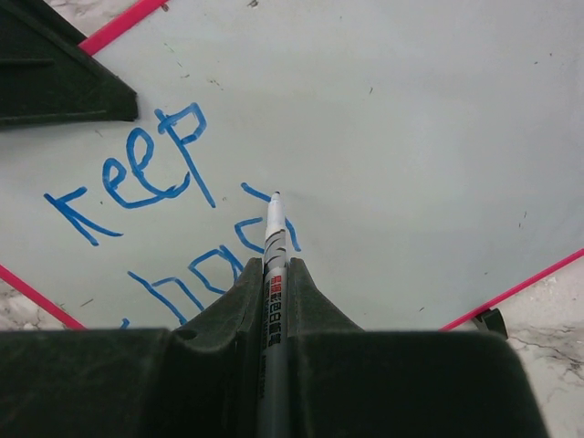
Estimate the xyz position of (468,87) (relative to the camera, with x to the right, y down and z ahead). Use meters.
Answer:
(0.096, -0.074, 0.196)

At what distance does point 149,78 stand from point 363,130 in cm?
11.0

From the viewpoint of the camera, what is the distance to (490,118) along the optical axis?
0.680 feet

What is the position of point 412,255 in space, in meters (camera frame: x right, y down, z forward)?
(0.079, 0.023, 0.239)

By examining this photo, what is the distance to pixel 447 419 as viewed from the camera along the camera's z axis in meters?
0.03

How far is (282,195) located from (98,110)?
98mm

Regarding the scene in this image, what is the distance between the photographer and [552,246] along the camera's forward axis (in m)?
0.26

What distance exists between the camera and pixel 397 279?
0.805 ft

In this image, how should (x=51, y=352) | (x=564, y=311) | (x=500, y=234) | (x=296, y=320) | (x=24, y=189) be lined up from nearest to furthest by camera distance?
(x=51, y=352) → (x=296, y=320) → (x=24, y=189) → (x=500, y=234) → (x=564, y=311)

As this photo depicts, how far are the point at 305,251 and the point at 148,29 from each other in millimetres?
141

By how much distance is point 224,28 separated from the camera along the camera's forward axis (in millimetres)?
161

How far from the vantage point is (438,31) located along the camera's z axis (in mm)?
181

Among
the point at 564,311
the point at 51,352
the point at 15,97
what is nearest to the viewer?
the point at 51,352

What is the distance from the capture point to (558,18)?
0.19 m

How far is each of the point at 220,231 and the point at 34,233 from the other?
0.311 feet

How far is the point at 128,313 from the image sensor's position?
0.22m

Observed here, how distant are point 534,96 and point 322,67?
0.427 feet

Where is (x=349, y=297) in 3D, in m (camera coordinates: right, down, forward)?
(0.038, 0.052, 0.245)

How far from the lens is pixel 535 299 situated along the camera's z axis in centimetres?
28.5

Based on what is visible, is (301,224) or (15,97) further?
(301,224)

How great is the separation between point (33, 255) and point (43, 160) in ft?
0.18

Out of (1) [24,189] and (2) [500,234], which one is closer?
(1) [24,189]

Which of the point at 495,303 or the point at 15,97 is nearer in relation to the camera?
the point at 15,97
